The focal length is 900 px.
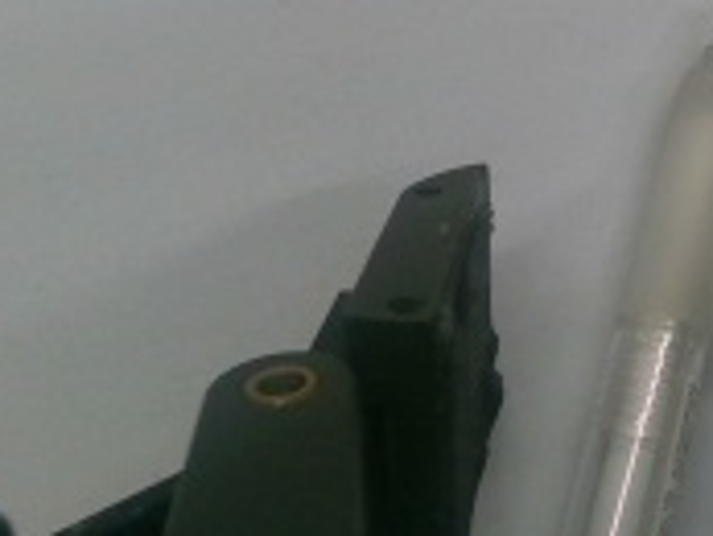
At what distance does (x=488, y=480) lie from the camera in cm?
10.8

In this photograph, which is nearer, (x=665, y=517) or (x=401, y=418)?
(x=401, y=418)

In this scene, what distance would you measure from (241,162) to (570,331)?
1.97 inches

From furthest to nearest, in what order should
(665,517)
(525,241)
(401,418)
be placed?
(525,241) → (665,517) → (401,418)

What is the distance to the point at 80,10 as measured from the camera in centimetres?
13.8

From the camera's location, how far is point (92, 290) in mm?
121

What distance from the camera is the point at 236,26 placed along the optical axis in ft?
0.444

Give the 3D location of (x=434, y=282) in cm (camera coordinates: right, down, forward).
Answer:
(0.7, 0.1, 7.7)

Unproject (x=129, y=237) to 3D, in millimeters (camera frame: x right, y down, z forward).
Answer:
(-28, -4, 123)

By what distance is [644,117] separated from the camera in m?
0.125

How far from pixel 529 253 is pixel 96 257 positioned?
55 millimetres

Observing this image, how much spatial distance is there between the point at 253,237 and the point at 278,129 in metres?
0.016

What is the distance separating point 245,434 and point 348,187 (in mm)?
61

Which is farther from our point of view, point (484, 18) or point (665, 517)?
point (484, 18)

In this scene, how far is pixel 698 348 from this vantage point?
106mm

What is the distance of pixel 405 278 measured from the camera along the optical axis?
0.078 metres

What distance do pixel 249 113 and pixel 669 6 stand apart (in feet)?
0.216

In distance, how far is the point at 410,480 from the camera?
77 mm

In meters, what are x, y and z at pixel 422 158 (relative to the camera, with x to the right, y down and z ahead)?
(0.009, -0.015, 0.125)

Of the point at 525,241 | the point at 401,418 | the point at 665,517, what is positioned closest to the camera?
the point at 401,418

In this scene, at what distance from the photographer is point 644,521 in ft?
0.314
